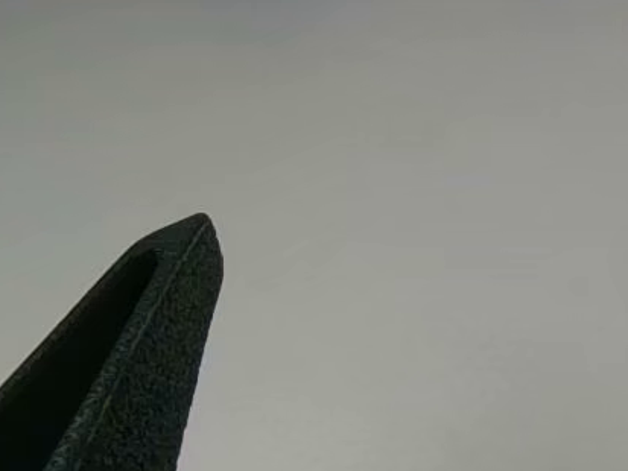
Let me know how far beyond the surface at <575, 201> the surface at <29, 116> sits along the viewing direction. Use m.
0.106
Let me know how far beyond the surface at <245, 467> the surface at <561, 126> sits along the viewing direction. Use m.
0.098
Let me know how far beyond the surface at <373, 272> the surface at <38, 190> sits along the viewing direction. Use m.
0.070
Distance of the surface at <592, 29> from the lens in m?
0.419
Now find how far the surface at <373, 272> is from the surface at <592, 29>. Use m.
0.176
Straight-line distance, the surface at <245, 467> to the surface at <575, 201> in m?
0.143
